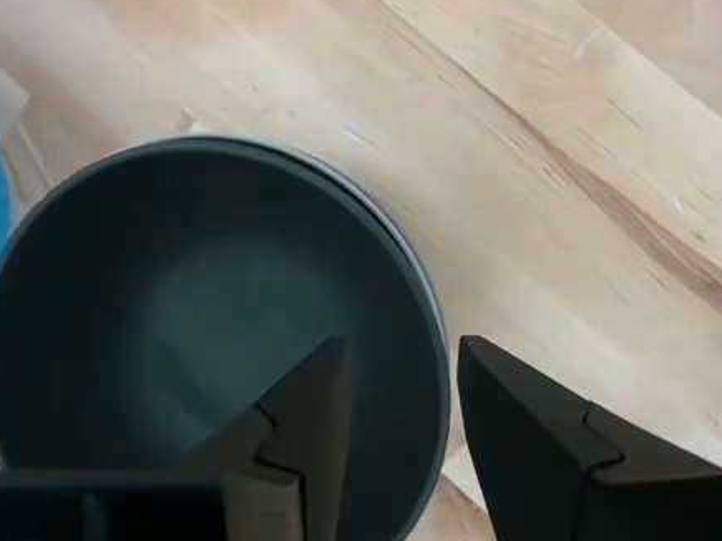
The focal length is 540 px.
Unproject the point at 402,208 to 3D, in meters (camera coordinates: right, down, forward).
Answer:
(0.018, -0.027, 0.233)

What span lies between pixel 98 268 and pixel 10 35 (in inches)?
6.36

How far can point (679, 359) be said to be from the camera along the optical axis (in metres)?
0.218

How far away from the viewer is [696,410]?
8.61 inches

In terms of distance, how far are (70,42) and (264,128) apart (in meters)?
0.108

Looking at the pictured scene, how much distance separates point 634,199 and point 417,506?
14.5 centimetres

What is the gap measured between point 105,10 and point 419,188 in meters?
0.171

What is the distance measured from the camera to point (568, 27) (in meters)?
0.211

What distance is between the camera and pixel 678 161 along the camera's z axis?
209 mm

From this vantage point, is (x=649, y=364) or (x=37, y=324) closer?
(x=37, y=324)

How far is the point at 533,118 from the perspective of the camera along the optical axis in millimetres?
218

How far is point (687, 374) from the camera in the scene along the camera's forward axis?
21.8 cm

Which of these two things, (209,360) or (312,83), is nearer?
(209,360)

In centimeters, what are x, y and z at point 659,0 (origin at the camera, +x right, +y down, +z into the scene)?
(11.4, -10.3, 20.4)

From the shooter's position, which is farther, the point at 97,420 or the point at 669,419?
the point at 669,419

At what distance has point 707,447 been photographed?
220 millimetres

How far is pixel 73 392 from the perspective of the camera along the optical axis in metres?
0.192
